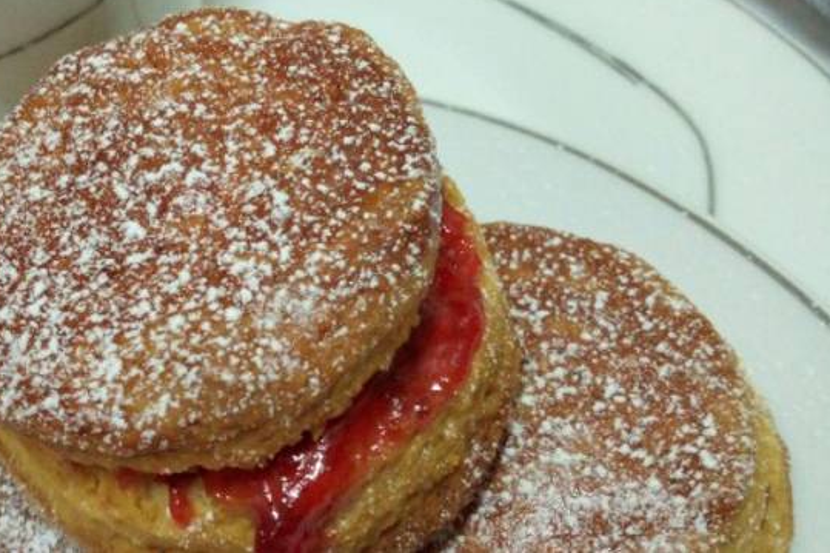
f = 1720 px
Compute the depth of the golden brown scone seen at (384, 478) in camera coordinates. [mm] 203 mm
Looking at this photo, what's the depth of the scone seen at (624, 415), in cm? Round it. 22 cm
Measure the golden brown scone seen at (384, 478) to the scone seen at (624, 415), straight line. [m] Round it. 0.03 m
